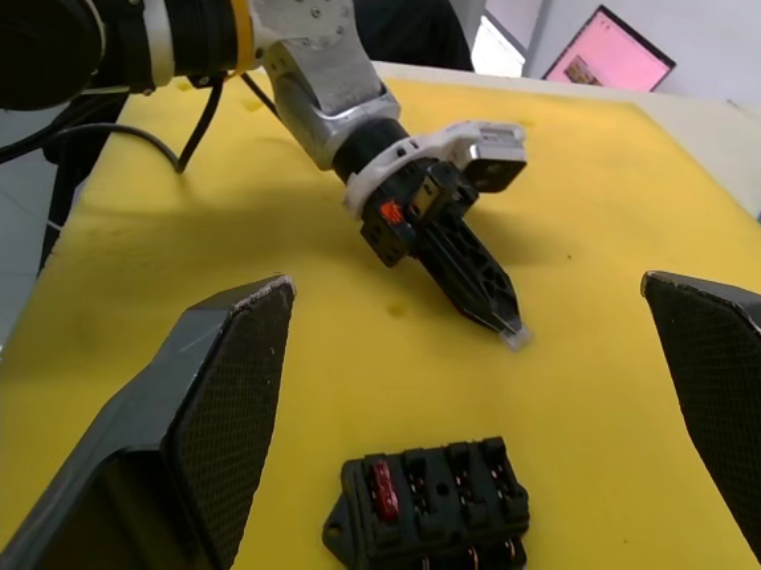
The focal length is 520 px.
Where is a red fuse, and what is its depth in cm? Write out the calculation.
Location: (387, 500)
Edges: (381, 460), (390, 522)
Span in the image = sqrt((390 - 381)**2 + (522 - 460)**2) = 63 px
True span ~ 2.1 cm
Distance from the camera = focal length * true span / span in the image = 520 * 2.1 / 63 = 17.3 cm
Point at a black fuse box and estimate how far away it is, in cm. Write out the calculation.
Location: (446, 507)
Edges: (336, 503), (528, 503)
Span in the image = 528 - 336 = 192 px
True span ~ 7.1 cm
Distance from the camera = focal length * true span / span in the image = 520 * 7.1 / 192 = 19.2 cm
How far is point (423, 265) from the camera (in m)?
0.291
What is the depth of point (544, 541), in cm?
20.4
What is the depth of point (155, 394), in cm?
6.2
